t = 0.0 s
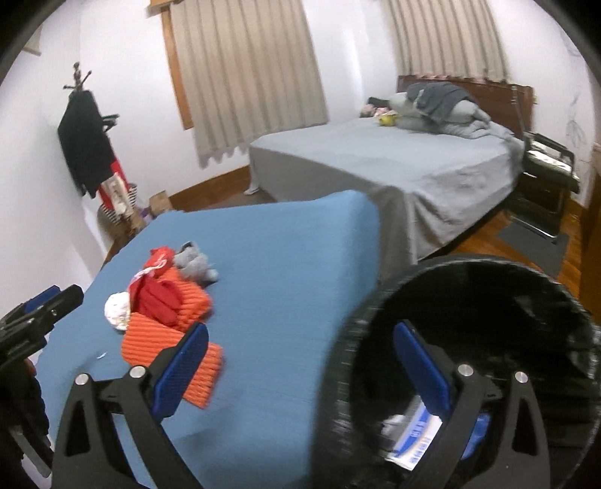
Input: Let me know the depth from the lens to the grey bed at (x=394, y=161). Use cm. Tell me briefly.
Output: 74.4cm or so.
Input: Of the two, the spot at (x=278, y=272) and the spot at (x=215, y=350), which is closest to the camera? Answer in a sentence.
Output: The spot at (x=215, y=350) is in front.
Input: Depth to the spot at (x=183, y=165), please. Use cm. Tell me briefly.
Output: 212.2cm, roughly.
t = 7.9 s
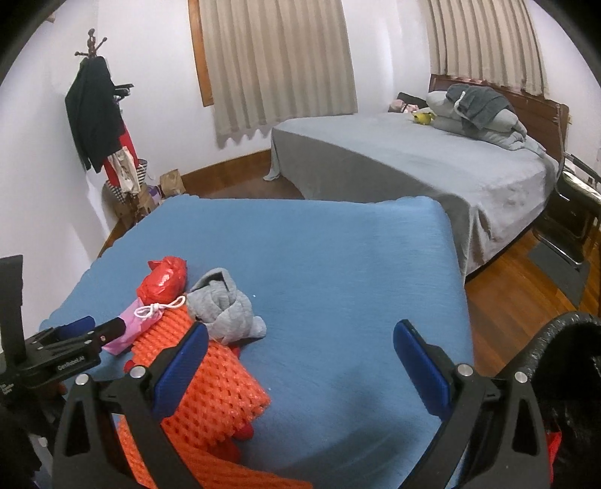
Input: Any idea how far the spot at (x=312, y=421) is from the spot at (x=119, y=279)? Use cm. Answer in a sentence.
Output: I'd say 34.0cm.
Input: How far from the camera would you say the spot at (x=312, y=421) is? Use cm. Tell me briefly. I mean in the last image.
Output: Maybe 12.7cm.
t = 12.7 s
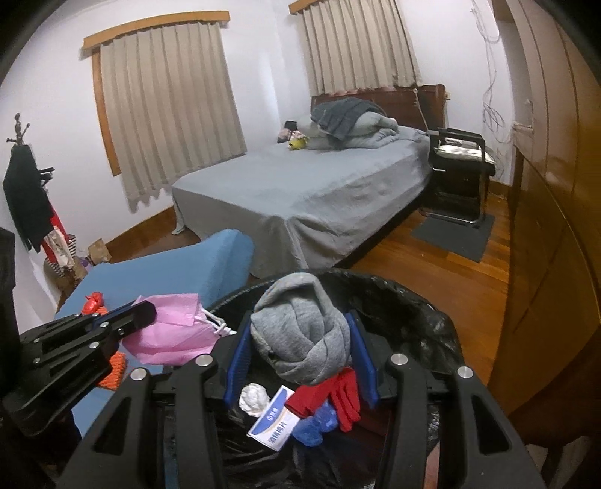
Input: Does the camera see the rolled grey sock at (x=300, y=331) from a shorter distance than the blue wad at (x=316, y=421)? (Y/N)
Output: Y
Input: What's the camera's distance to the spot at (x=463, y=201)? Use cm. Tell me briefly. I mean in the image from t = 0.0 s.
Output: Somewhere near 79.5cm.
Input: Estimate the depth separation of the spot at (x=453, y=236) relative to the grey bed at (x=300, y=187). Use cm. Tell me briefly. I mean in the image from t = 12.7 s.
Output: About 32.6cm further away.
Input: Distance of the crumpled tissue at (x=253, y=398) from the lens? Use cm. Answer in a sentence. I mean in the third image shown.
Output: I'd estimate 30.3cm.
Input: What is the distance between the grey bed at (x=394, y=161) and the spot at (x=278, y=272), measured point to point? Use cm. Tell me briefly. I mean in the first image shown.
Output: approx 67.5cm
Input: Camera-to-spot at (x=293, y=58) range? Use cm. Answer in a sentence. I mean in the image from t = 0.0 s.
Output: It's about 191.1cm away.
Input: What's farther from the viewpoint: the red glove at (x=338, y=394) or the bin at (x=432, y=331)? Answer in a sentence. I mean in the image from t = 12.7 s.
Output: It's the red glove.
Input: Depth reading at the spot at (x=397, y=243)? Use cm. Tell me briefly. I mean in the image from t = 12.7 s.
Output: 127.1cm from the camera.
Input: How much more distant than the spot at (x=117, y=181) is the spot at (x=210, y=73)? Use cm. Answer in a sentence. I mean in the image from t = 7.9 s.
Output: It's 40.9cm farther away.
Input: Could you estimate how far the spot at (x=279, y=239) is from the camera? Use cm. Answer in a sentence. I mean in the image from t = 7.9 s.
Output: The camera is 29.6cm from the spot at (x=279, y=239).
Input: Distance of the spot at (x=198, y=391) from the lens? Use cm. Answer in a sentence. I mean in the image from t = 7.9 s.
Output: I'd estimate 11.6cm.
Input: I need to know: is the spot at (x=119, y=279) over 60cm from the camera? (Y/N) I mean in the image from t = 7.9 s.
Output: N
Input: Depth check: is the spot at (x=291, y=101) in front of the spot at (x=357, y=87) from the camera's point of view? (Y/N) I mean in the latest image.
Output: N
